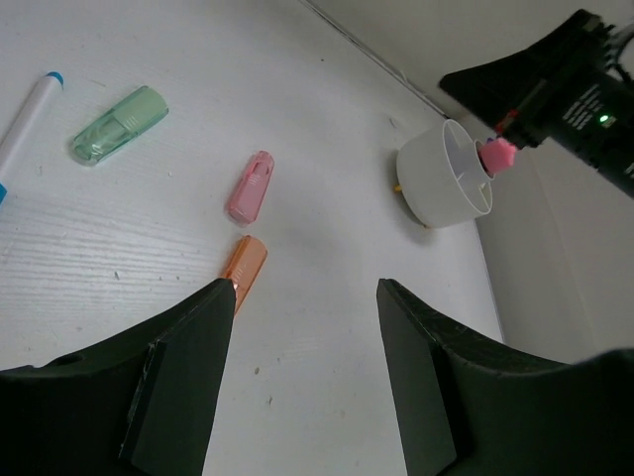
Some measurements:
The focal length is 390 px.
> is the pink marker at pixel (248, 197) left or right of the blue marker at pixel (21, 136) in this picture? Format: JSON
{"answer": "right"}
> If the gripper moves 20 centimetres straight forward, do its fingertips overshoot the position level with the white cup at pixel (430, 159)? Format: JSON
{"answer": false}
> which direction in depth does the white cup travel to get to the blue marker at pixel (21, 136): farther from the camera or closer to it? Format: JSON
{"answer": "closer"}
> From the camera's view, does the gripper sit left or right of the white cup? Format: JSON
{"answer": "left"}
